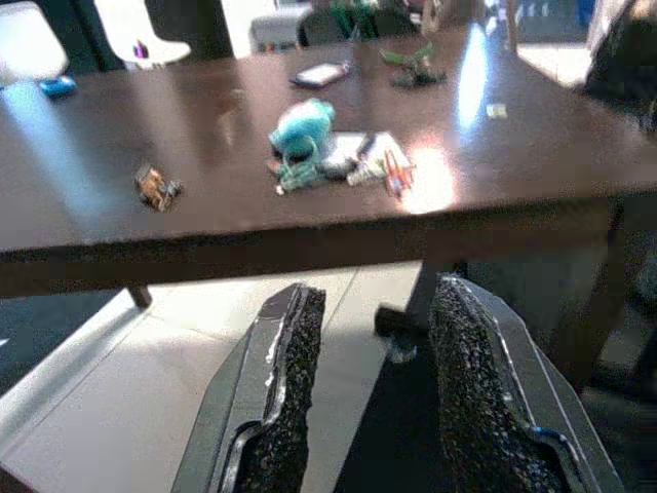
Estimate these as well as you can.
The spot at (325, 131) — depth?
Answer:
approximately 0.400 meters
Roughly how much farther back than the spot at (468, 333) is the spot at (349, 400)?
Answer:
approximately 0.811 meters
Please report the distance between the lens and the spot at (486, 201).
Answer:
approximately 0.306 meters
